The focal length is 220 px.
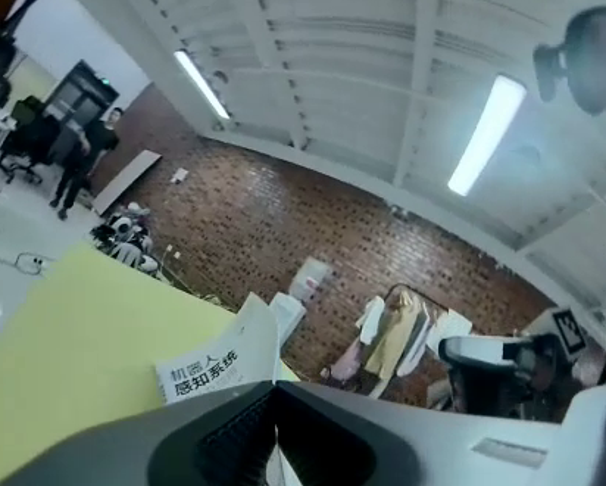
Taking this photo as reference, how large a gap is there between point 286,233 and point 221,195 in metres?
1.304

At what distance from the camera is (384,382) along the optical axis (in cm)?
156.6

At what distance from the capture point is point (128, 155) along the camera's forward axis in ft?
14.714

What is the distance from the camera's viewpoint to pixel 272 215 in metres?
2.942

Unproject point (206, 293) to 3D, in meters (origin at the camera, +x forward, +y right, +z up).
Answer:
(2.701, -1.274, -0.661)

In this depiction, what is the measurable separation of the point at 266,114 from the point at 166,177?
2.234 meters

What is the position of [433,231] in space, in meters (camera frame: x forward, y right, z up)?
(2.455, 1.504, 0.154)

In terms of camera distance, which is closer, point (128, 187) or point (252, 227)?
point (252, 227)

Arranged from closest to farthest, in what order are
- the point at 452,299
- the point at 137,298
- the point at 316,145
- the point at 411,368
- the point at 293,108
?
1. the point at 137,298
2. the point at 411,368
3. the point at 452,299
4. the point at 293,108
5. the point at 316,145

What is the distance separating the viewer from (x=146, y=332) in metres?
0.294

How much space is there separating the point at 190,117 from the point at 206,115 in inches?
12.00

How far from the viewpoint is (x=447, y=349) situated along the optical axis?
0.650 feet

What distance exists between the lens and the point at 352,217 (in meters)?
2.716

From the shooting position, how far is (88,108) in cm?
425.8

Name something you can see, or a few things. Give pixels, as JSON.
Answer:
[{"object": "printed page", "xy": [218, 367]}]

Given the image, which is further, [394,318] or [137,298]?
[394,318]

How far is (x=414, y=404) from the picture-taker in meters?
1.842

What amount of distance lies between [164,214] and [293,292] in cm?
278.2
